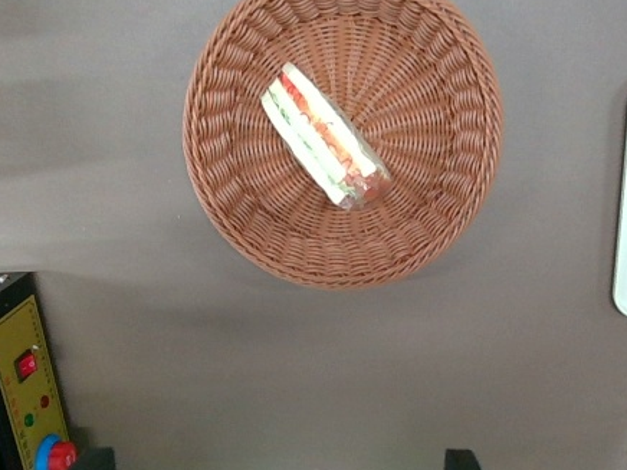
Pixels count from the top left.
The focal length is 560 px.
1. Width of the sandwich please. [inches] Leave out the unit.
2
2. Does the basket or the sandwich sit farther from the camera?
basket
